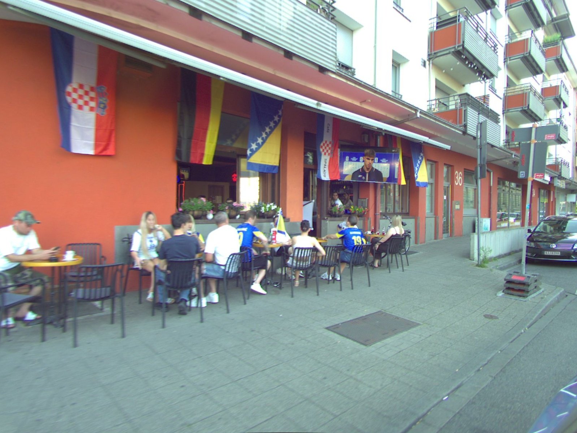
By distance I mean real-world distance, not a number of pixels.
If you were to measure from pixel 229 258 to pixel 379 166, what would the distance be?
20.6 feet

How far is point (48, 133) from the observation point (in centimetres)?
503

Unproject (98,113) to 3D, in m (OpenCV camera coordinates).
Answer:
(-2.72, -1.41, 5.07)

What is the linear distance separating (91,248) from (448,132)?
459 inches

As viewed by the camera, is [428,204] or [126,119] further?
[428,204]

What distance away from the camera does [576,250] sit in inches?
409

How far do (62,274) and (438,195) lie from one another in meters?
13.1

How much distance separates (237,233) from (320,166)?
386cm

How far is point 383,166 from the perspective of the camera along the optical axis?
9985 mm

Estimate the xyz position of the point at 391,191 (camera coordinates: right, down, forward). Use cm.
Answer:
(367, -88, 1284)

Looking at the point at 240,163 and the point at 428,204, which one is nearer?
the point at 240,163

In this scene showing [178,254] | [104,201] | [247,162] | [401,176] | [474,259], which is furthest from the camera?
[401,176]

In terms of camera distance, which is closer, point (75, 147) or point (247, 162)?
point (75, 147)

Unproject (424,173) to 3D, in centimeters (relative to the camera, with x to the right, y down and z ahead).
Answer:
(456, -139, 1200)

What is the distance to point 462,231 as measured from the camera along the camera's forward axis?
620 inches

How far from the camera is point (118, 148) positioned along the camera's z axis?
5.54m

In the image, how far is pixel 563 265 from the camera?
10585mm

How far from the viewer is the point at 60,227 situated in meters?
5.12

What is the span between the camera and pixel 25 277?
4.25 m

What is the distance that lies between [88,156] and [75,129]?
0.40 meters

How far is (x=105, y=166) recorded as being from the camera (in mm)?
5395

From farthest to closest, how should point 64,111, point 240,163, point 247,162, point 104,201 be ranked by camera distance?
point 240,163, point 247,162, point 104,201, point 64,111

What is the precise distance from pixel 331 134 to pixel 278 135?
72.0 inches
